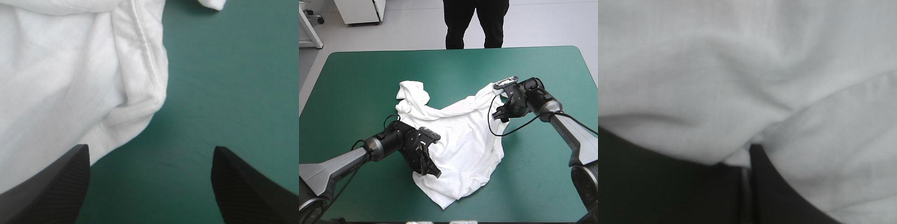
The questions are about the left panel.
Aligning the TCP with the T-shirt @ 60,70 requires a shift to the left.
Measured along the approach axis, the fingertips are short of the T-shirt @ 60,70 by 64 millimeters.
